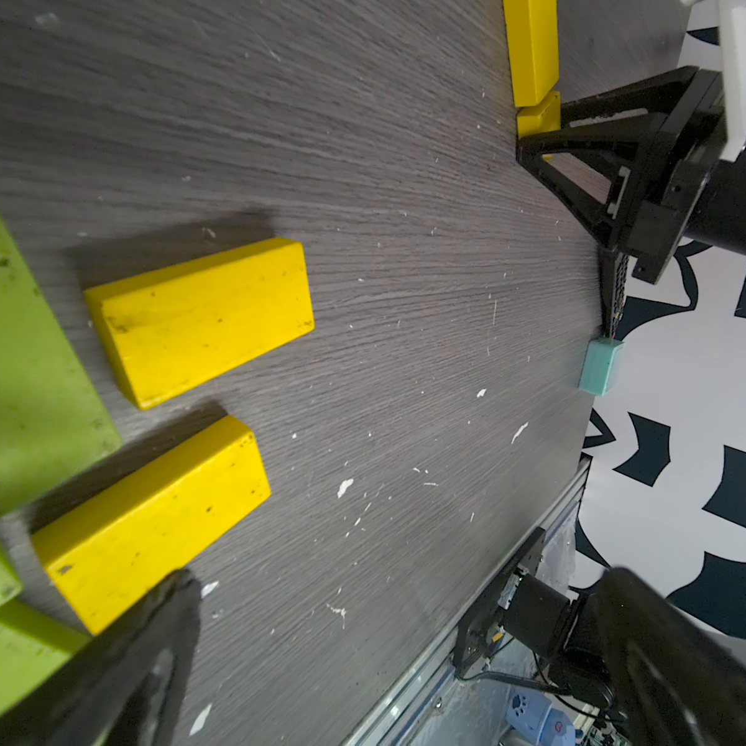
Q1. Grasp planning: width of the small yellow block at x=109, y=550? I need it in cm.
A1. Around 3.2 cm across.

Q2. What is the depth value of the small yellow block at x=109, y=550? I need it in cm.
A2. About 11.4 cm from the camera.

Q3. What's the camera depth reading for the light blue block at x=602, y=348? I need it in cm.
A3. Estimated at 50.7 cm.

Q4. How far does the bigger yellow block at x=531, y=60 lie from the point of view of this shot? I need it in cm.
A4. It's 21.9 cm away.

